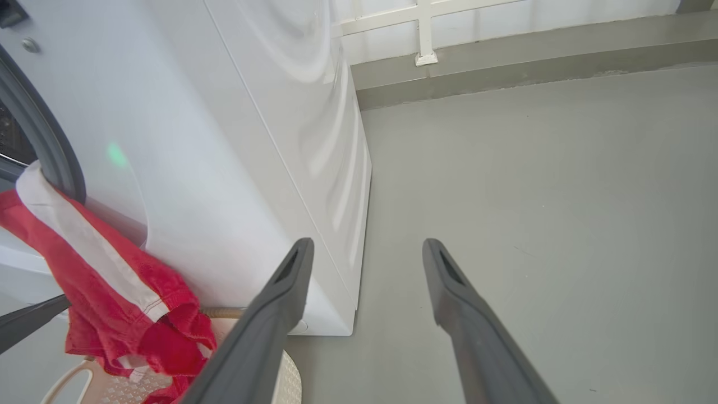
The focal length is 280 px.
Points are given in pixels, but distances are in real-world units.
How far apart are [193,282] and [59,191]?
149 mm

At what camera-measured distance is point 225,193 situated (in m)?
0.198

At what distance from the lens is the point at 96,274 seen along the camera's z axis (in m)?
0.243

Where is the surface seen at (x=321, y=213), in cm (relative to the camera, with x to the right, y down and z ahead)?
(-4.2, 1.7, 31.0)

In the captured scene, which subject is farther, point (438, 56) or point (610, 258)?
point (438, 56)

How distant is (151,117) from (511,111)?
0.724 metres

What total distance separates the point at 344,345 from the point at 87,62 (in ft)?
1.374

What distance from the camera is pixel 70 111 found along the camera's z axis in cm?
17.5

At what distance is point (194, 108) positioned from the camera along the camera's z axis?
15.1 centimetres

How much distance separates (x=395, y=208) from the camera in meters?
0.565

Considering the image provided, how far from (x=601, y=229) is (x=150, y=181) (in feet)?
1.924

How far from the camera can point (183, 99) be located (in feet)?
0.482

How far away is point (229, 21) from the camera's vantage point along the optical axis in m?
0.173

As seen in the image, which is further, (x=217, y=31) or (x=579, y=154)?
(x=579, y=154)

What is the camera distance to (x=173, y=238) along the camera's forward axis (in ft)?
0.810

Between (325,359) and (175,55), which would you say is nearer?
(175,55)

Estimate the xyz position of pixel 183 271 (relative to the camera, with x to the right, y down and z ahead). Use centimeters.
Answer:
(-18.9, 7.8, 29.2)

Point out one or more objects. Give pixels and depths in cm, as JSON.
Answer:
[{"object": "low grey concrete kerb", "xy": [533, 62], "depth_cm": 69.8}]
